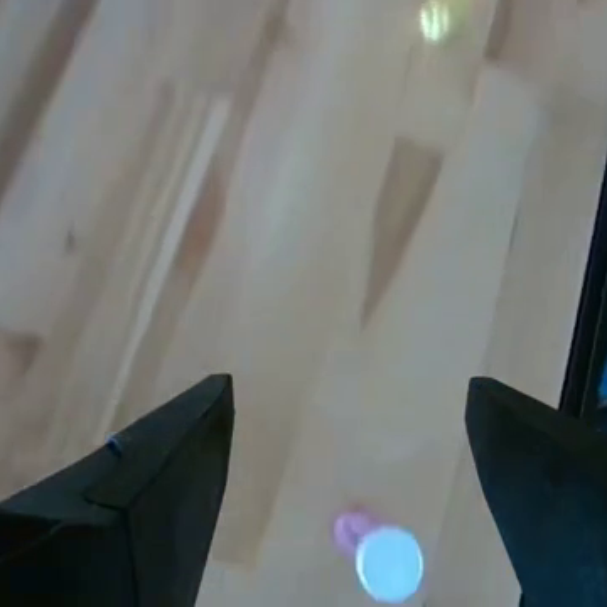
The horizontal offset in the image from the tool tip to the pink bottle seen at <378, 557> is 17 mm to the right.
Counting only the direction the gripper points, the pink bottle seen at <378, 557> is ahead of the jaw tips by 75 mm.
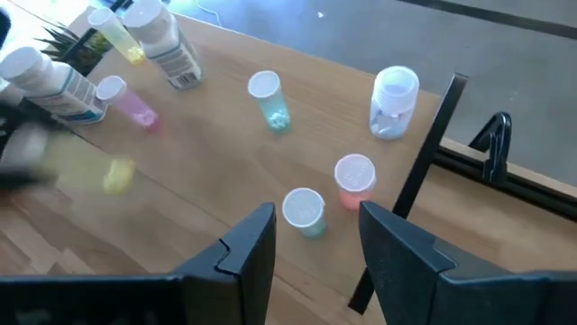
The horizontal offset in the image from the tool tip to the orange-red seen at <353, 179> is 29 mm to the right.
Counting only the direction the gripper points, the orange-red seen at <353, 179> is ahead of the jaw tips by 81 mm.
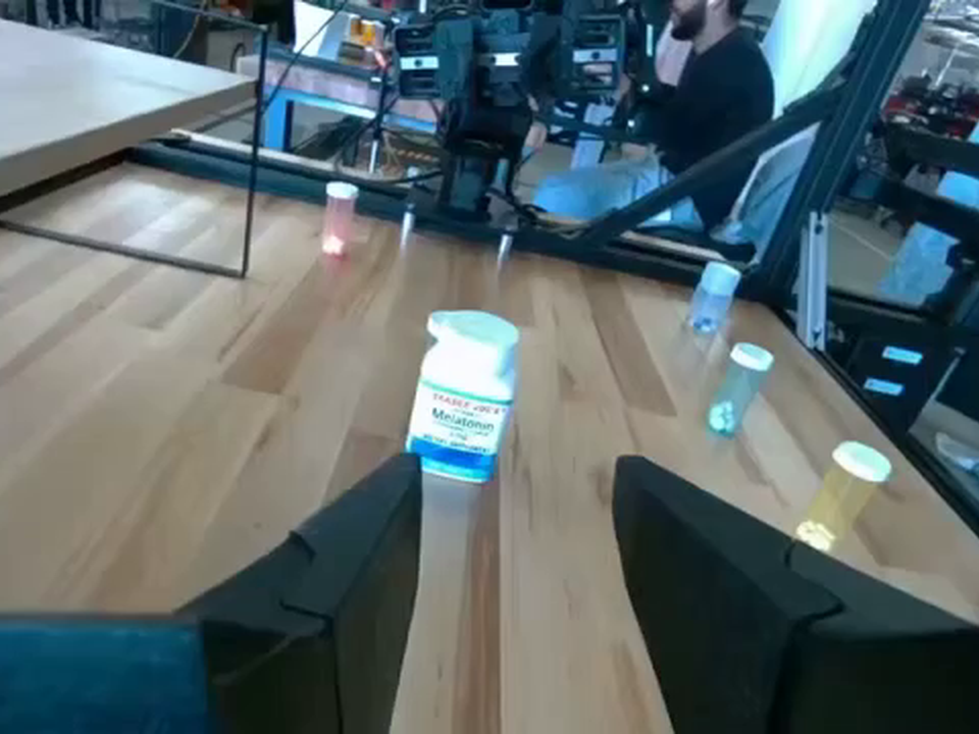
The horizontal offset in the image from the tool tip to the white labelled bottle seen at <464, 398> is 14 mm to the left.
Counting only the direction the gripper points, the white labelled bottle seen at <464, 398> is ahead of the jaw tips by 210 mm.
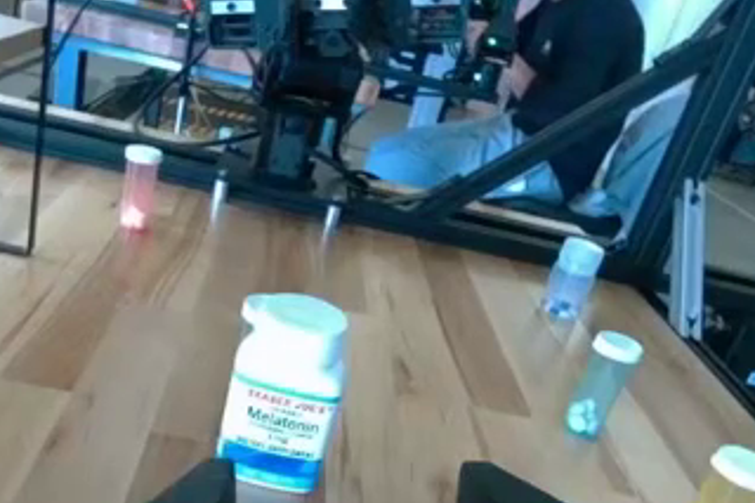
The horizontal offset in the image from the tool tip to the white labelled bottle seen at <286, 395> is 13 mm to the left.
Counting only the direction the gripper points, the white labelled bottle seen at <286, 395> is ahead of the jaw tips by 210 mm.
